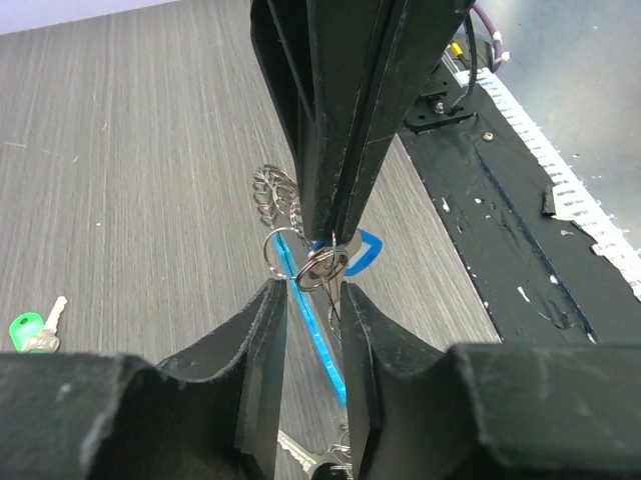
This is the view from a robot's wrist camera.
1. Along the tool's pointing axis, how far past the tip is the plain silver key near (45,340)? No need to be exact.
5 centimetres
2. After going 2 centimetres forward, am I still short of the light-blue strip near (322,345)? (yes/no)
Yes
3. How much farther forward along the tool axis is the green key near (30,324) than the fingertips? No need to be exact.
6 centimetres
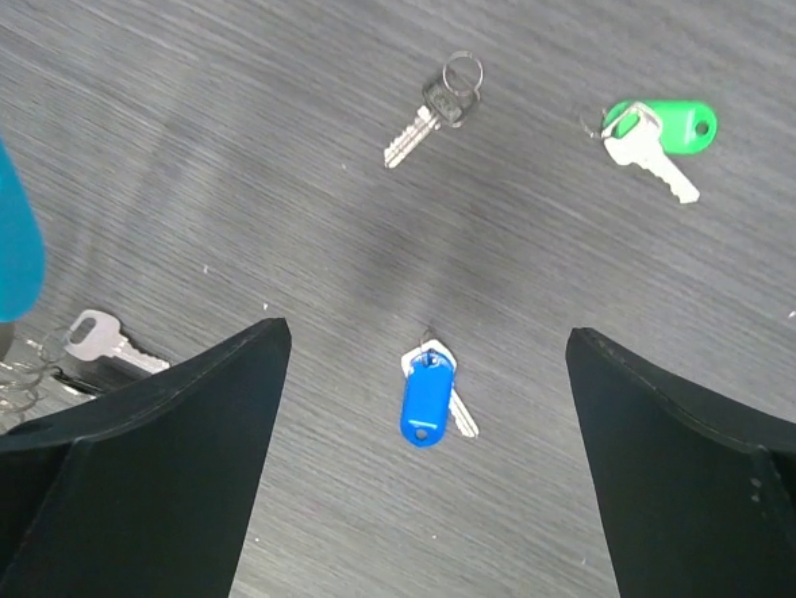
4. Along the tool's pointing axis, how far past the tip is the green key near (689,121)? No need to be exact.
12 centimetres
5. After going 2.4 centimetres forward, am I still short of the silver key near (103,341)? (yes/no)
Yes
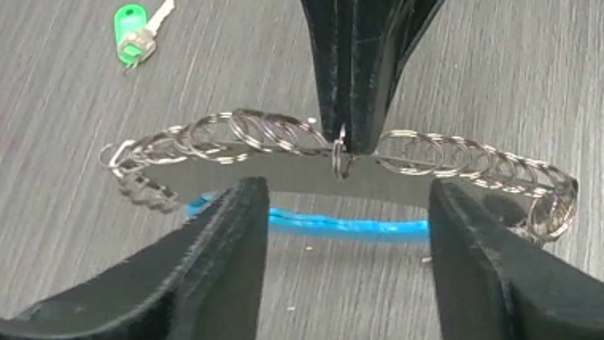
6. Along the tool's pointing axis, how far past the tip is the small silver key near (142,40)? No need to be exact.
23 centimetres
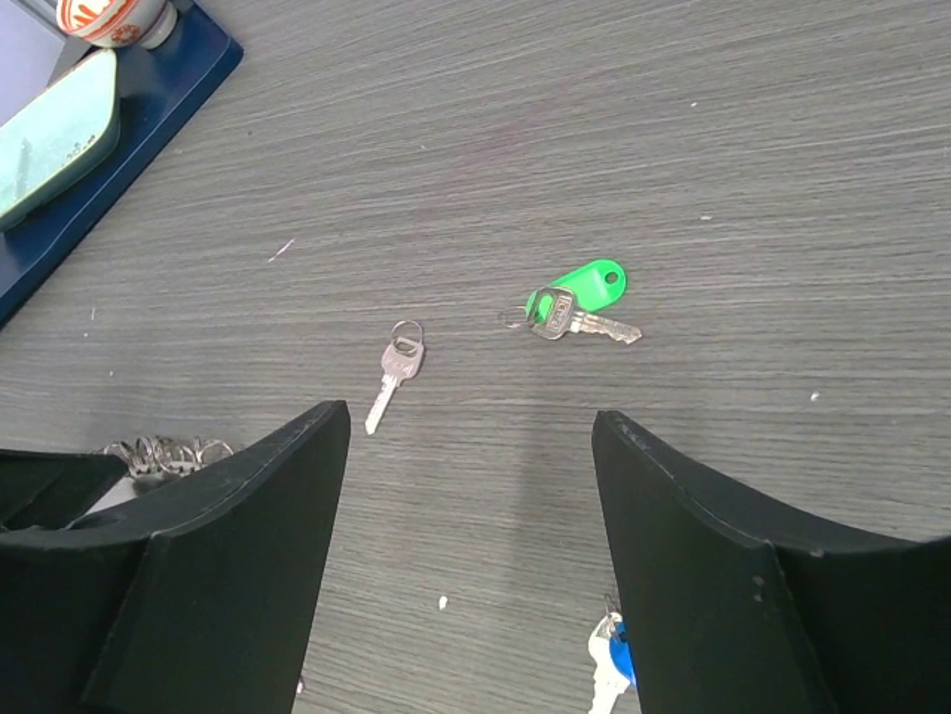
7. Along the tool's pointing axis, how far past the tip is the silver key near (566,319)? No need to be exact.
10 centimetres
